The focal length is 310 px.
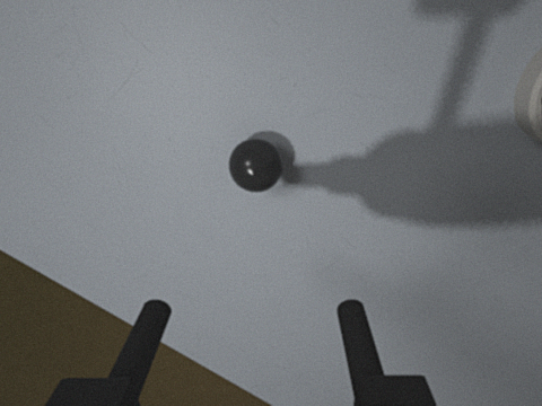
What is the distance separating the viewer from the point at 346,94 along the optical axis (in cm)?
23.5

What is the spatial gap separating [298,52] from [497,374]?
18.80 inches

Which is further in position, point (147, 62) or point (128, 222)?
point (128, 222)

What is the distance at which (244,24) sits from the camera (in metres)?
0.217

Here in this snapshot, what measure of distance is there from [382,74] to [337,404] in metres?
0.439

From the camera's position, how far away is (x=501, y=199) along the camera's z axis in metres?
0.273

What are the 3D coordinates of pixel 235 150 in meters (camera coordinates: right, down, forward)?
(-0.026, -0.040, 0.232)

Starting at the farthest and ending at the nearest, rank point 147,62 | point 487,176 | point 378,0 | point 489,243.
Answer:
1. point 489,243
2. point 487,176
3. point 147,62
4. point 378,0

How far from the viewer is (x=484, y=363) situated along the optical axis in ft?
1.262

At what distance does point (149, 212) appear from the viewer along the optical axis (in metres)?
0.292

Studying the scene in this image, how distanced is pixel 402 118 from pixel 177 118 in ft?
0.596

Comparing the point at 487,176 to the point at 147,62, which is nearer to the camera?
the point at 147,62

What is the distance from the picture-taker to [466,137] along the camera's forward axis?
0.811 ft

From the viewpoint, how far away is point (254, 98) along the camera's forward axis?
240mm

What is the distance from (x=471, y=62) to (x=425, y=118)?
0.049m

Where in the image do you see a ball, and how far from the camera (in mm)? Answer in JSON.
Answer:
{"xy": [255, 165], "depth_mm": 222}

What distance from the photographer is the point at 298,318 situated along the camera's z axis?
0.354 metres

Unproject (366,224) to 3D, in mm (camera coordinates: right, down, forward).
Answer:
(93, 21, 291)
